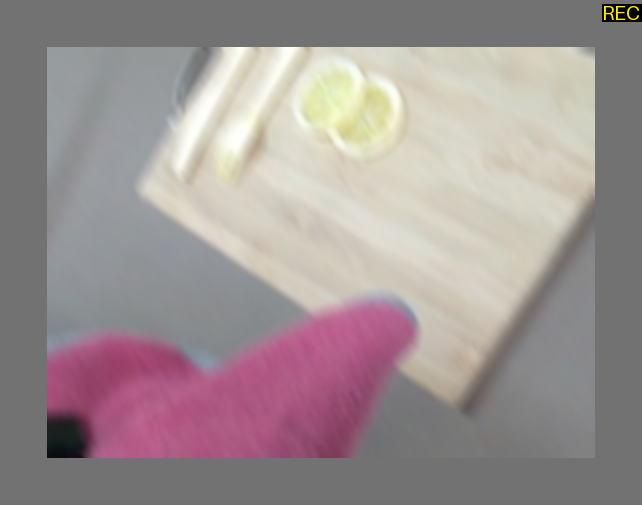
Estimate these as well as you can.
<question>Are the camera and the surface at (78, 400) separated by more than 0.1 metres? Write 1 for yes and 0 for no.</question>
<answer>1</answer>
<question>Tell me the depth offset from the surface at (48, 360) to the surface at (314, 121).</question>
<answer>0.324 metres</answer>
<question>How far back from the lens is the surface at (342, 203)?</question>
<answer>0.546 metres</answer>
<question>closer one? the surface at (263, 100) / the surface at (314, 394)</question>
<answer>the surface at (314, 394)</answer>
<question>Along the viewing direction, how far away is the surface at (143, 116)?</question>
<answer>0.675 metres</answer>
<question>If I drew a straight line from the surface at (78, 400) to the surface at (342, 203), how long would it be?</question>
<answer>0.333 metres</answer>
